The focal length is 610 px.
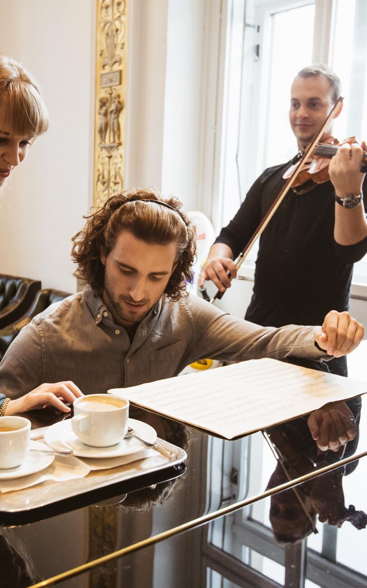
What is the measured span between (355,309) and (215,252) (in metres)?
0.84

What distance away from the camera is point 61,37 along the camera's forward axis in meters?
3.95

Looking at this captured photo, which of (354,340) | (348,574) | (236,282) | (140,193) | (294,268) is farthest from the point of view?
(236,282)

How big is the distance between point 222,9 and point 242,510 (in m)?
3.31

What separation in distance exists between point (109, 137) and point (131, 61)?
447 mm

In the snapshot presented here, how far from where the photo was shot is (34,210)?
14.4ft

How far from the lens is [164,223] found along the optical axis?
1634mm

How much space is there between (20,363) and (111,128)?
7.97 feet

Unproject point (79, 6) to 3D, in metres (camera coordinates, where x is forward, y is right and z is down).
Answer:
(3.79, -0.64, -1.79)

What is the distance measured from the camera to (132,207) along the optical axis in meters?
1.67

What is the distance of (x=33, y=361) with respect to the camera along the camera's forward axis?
4.95 ft

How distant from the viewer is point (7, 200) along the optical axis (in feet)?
15.2

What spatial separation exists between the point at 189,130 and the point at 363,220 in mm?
1825

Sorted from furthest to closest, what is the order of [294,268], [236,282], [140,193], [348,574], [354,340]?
[236,282]
[294,268]
[140,193]
[354,340]
[348,574]

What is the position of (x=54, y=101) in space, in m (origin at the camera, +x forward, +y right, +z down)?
(4.08, -0.86, -1.29)

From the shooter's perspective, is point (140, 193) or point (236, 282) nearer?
point (140, 193)

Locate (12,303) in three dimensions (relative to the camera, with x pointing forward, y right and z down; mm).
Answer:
(4086, -1144, 65)

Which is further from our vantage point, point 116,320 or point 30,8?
point 30,8

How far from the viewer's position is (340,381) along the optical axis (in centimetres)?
141

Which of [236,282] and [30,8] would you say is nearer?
[236,282]

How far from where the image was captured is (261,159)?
354 centimetres

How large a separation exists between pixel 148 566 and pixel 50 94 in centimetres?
393

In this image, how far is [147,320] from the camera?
164cm
